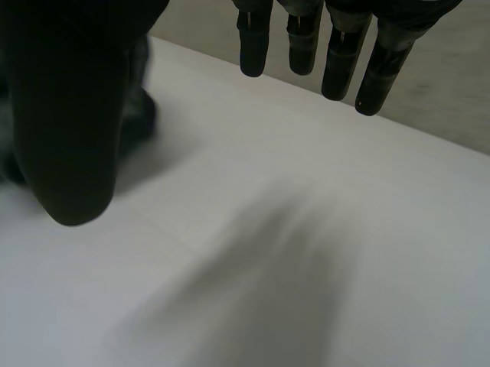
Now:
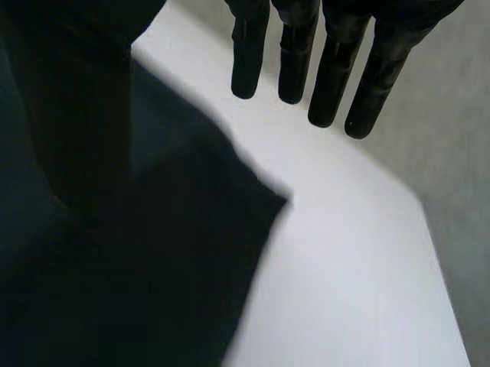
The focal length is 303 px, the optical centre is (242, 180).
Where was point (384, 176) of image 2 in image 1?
out of view
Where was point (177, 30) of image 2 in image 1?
[298, 102]
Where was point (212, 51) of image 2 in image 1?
[337, 111]
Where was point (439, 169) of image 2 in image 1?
out of view
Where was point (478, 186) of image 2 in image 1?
out of view
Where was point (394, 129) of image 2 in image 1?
out of view
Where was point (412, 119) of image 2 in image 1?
out of view
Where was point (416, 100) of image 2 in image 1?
out of view
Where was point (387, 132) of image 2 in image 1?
out of view
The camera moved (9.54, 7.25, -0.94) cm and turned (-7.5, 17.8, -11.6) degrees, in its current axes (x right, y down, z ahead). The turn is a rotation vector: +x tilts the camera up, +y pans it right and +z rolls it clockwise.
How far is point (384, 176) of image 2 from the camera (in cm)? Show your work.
Same point in image 1: out of view, so can't triangulate
Depth ≈ 66.0 cm
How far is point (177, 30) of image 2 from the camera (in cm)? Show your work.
Same point in image 1: (298, 102)
Lens distortion: small
With the camera's turn undone = (298, 102) rotated by (7.5, -17.8, 11.6) degrees = (223, 63)
Shift in x = 223 - 177 = 46 px
Pixels from centre = 223 - 242 = -19 px
Depth = (focal length × move right - pixels from centre × move ahead) / shift = (303 × 9.54 - (-19) × (-0.94)) / 46 = (2890.62 - 17.86) / 46 = 2872.76 / 46 = 62.5 cm
